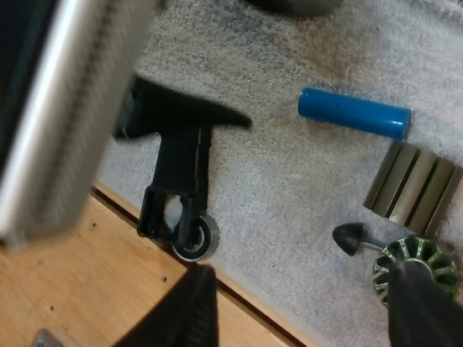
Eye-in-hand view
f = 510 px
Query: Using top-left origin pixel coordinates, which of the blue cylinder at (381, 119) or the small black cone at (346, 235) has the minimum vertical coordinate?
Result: The blue cylinder
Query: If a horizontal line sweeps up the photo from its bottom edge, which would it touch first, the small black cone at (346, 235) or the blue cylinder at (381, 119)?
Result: The small black cone
